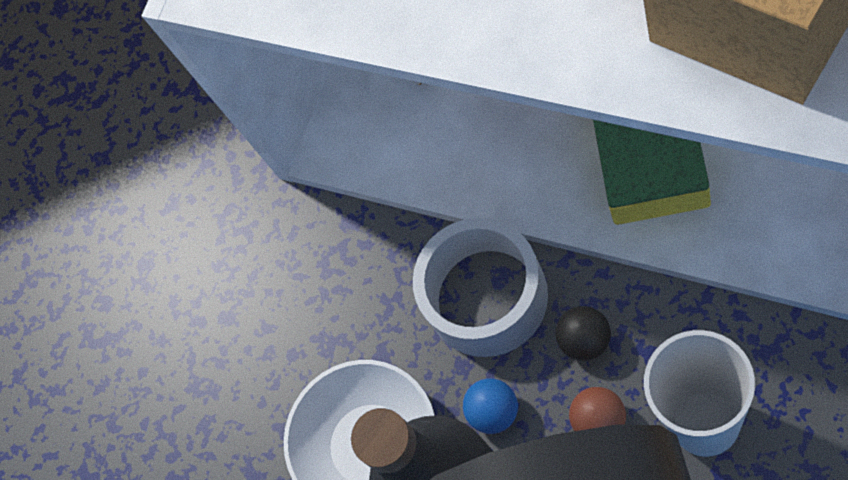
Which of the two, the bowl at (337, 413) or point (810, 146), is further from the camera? bowl at (337, 413)
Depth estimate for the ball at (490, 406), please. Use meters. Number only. 0.916
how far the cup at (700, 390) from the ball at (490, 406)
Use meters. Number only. 0.149
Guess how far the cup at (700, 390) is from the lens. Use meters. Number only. 0.915
